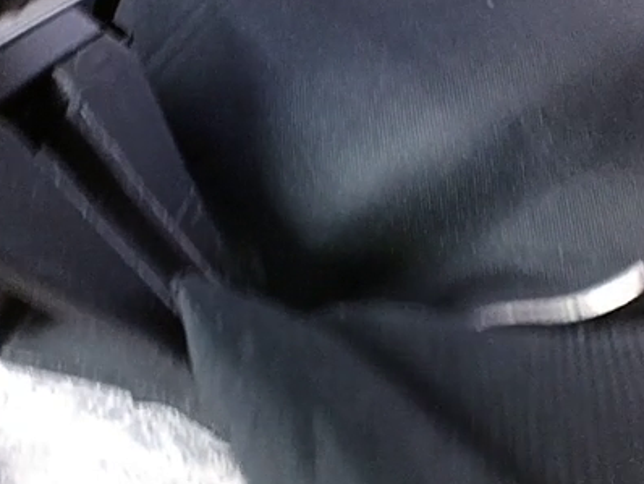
- farther of the point at <287, 295> and the point at <47, 109>: the point at <287, 295>
- the point at <84, 75> depth from viewpoint: 0.092 meters
- lens-to-point at <228, 154> distance: 0.146 meters
- distance the point at <287, 295> to the point at <47, 109>: 0.073 meters
